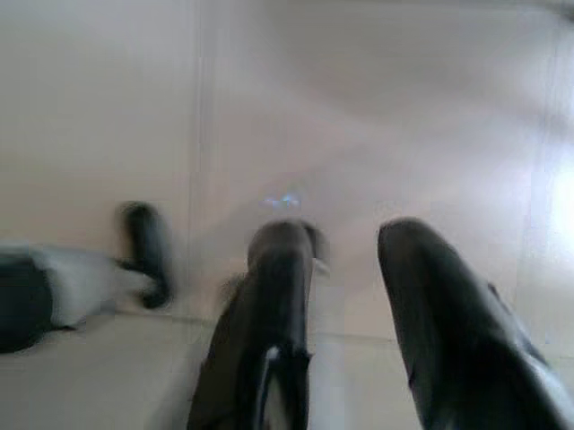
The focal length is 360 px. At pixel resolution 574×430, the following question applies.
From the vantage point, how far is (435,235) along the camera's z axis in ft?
0.293

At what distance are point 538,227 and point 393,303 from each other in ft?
2.379

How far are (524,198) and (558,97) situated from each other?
184 mm

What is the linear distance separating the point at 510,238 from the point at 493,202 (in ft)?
0.256

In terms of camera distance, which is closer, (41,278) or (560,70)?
(41,278)

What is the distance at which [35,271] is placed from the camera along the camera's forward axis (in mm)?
339

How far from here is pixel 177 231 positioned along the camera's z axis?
674 millimetres

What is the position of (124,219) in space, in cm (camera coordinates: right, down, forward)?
(-30.8, 1.6, 68.1)

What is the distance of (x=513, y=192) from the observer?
0.650m

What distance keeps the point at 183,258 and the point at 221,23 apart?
428mm

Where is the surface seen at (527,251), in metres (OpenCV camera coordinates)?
(0.453, 0.077, 0.669)

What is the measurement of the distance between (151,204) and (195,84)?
0.767 ft

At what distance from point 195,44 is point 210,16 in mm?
53

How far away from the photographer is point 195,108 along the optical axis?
0.642 meters

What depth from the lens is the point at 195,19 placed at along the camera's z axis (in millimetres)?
621

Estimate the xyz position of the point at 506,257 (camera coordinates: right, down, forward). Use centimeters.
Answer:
(41.2, 8.9, 66.9)

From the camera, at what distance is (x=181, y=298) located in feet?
2.276

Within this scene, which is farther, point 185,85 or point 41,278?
point 185,85

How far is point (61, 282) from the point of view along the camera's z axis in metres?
0.360

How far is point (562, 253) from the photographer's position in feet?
2.209
